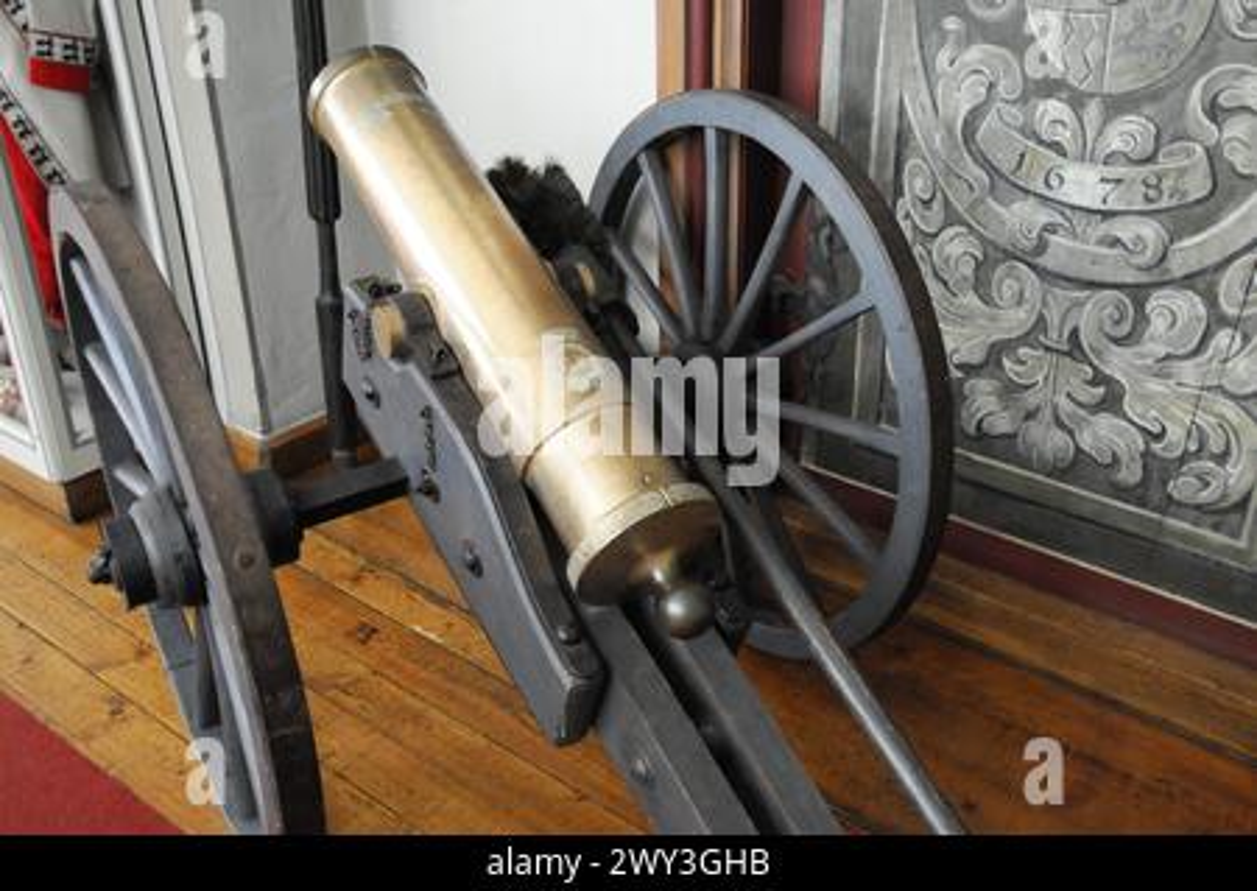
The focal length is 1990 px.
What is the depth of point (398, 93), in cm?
268.6
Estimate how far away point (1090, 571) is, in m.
3.163
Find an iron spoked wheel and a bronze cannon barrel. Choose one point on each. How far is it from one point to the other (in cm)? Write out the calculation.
Iron spoked wheel: pixel (185, 520), depth ≈ 235.7 cm
Bronze cannon barrel: pixel (512, 328), depth ≈ 248.3 cm
Difference across the image ≈ 44.6 cm
Depth difference = 248.3 - 235.7 = 12.6 cm
Distance = √(difference across the image² + depth difference²) = √(44.6² + 12.6²) = 46.3 cm
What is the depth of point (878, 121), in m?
3.058
